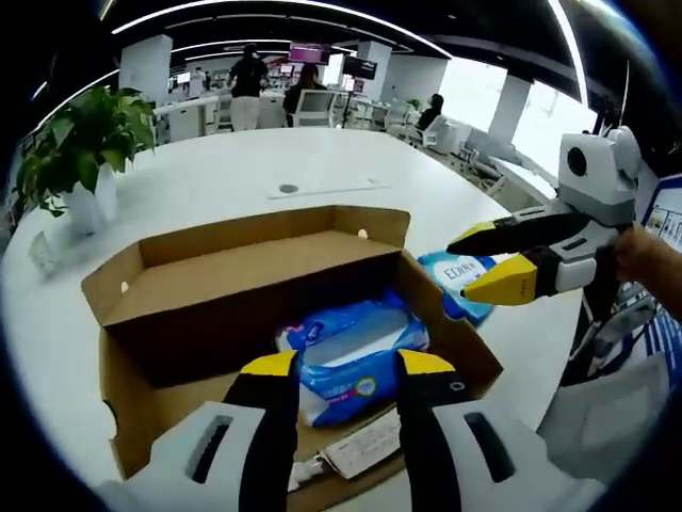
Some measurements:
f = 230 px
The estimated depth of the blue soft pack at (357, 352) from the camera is 16.3 cm.
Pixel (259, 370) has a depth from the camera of 7.8 cm.
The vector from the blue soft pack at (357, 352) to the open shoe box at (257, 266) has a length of 11.9 cm.
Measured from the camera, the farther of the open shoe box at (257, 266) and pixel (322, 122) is pixel (322, 122).
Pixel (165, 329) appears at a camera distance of 12.3 cm.
